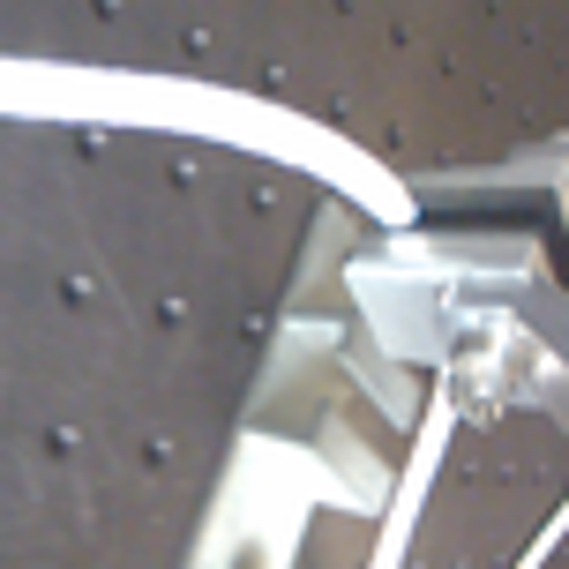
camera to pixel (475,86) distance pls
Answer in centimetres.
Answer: I'd say 25.8cm.
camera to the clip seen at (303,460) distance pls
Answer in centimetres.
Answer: I'd say 17.9cm.
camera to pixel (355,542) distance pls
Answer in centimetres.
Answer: I'd say 21.8cm.
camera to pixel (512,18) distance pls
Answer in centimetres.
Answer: I'd say 27.6cm.
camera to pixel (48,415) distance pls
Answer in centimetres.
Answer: I'd say 15.8cm.
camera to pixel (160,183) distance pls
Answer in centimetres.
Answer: I'd say 17.7cm.
